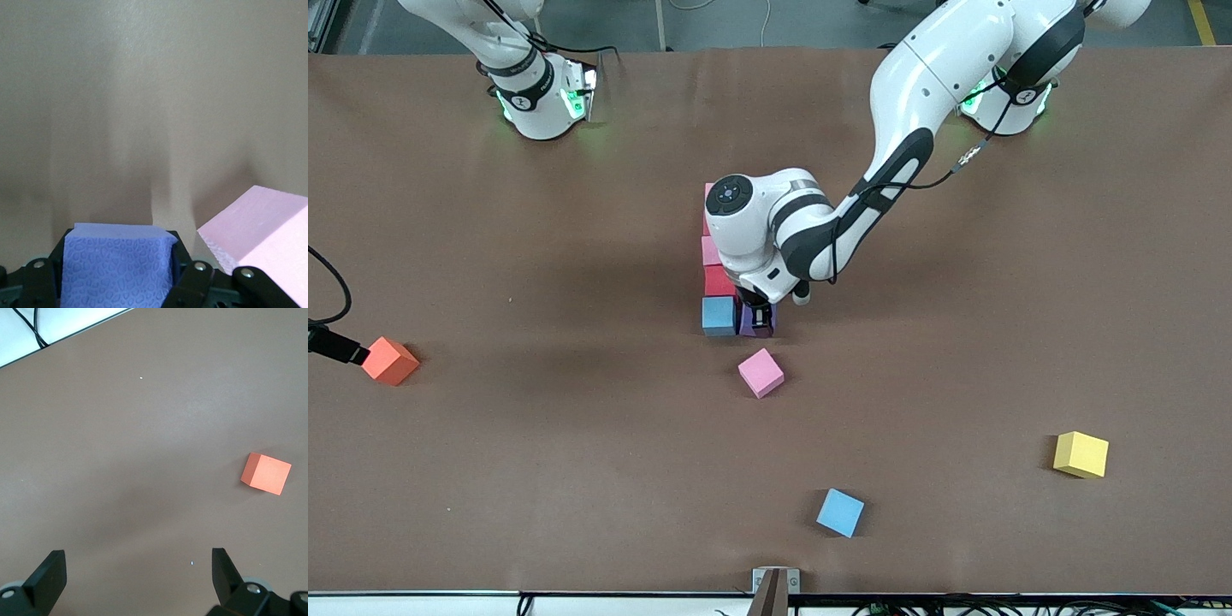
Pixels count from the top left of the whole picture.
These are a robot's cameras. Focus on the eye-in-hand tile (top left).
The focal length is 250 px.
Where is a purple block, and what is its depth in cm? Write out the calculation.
Location: (117, 263)
Edge pixels: (63, 264), (171, 269)
Size in the image = sqrt((171 - 63)**2 + (269 - 264)**2) = 108 px
True size ~ 5.5 cm
Distance from the camera = focal length * true size / size in the image = 250 * 5.5 / 108 = 12.7 cm
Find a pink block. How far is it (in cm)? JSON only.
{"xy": [274, 238], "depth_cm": 14.6}
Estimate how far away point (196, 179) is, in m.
0.20
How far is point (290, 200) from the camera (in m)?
0.16
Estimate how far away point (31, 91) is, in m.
0.17
